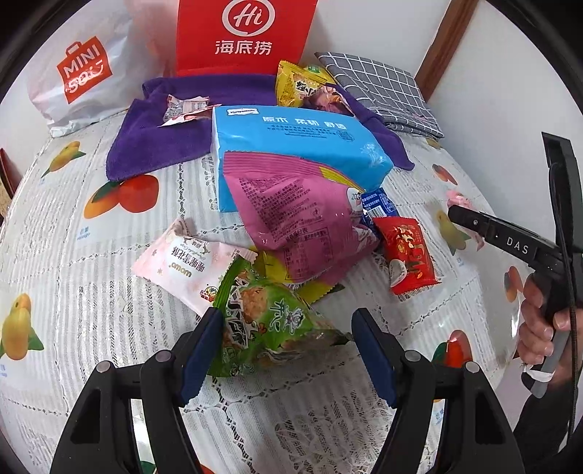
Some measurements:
**Question:** From the camera, how far is pixel column 135, row 105?
A: 0.170m
B: 0.260m
C: 0.112m
**Answer:** A: 0.170m

**Question:** Distance of pixel column 117, row 297 from the lens?
A: 0.085m
B: 0.121m
**Answer:** B: 0.121m

**Question:** distance pixel column 267, row 73 and pixel column 117, row 297
A: 0.737m
B: 1.325m
C: 2.381m
D: 0.410m
**Answer:** D: 0.410m

**Question:** Measure how much further back pixel column 151, row 203 is relative to pixel column 401, row 370.
A: 0.101m
B: 0.194m
C: 0.375m
**Answer:** A: 0.101m

